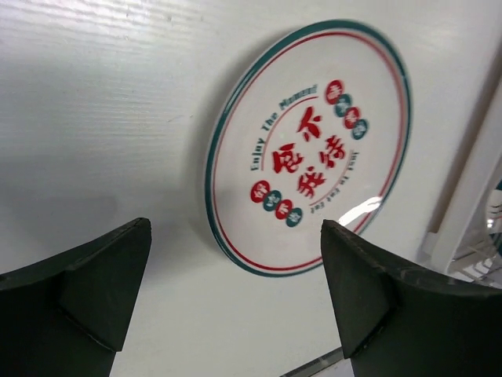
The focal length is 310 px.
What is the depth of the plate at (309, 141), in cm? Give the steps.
Real size: about 19.5 cm
Edge pixels: (246, 270), (368, 26)
Size in the image = sqrt((368 - 246)^2 + (270 - 26)^2) = 273 px
Distance = focal length * real size / size in the image = 310 * 19.5 / 273 = 22.1 cm
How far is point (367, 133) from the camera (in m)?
0.275
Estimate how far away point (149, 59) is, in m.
0.166
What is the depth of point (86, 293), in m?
0.092
